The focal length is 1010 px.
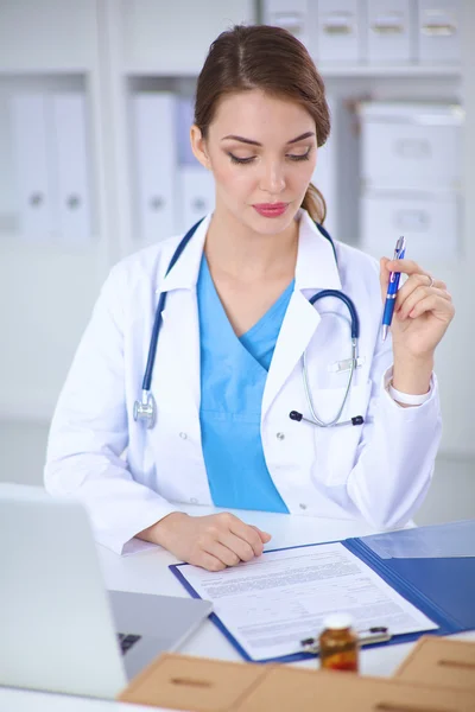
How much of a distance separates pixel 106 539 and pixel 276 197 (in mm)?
568

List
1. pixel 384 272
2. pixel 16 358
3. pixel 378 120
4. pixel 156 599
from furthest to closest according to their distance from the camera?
pixel 16 358, pixel 378 120, pixel 384 272, pixel 156 599

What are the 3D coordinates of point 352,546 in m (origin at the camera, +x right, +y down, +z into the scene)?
(0.15, 0.26, 1.35)

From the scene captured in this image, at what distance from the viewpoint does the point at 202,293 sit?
173cm

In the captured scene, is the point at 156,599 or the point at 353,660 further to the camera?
the point at 156,599

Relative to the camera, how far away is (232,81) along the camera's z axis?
156 cm

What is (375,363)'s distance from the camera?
5.27ft

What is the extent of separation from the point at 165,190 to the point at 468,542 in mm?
2243

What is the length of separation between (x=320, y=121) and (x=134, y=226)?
1.96 metres

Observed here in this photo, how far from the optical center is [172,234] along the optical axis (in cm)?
341

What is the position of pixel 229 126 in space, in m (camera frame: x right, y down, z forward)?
(-0.01, -0.36, 1.56)

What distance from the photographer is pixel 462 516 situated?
112 inches

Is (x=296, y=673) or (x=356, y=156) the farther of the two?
(x=356, y=156)

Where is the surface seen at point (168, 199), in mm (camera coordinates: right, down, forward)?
(-233, -525, 3379)

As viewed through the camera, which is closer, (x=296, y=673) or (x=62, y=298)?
(x=296, y=673)

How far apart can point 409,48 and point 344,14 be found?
0.22m

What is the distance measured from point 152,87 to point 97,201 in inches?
18.7

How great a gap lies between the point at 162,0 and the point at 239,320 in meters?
1.99

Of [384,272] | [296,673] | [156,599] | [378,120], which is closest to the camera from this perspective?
[296,673]

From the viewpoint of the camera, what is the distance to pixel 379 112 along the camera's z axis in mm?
3111

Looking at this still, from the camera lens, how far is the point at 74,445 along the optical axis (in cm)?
159

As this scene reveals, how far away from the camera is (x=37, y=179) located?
3.44 meters

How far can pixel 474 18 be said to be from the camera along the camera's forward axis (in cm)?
300
